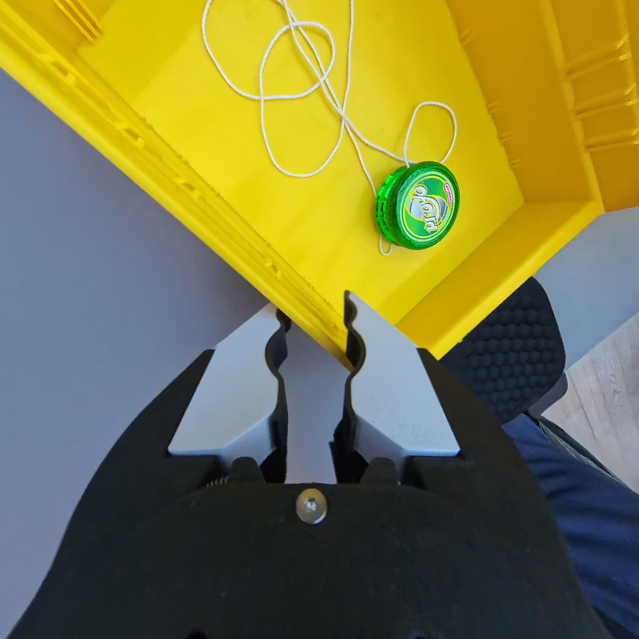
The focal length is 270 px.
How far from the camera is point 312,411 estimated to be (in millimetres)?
261

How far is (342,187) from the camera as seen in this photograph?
0.190 metres

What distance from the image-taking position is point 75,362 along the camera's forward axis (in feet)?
0.622

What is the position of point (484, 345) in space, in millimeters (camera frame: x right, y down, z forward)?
(162, 26, 263)

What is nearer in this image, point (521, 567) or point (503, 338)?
point (521, 567)

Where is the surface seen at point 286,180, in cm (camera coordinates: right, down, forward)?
(-2.2, -9.3, 17.9)

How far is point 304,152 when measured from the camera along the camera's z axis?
17.6 cm

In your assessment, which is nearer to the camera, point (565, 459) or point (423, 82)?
point (423, 82)

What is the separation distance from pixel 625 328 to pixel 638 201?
2.096 meters

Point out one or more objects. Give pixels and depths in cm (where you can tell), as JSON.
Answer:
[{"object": "yellow bin", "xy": [179, 165]}, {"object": "flat grey bench", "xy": [86, 276], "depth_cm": 17.3}]

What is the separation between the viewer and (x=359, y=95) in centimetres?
17.3

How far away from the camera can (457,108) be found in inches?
7.52

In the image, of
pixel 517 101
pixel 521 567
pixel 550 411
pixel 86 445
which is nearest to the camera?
pixel 521 567

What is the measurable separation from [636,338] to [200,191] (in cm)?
247.6

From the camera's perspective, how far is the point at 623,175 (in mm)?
165

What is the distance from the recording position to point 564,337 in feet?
1.042

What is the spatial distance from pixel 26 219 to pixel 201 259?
0.309 feet

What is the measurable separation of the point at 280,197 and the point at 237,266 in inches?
4.30
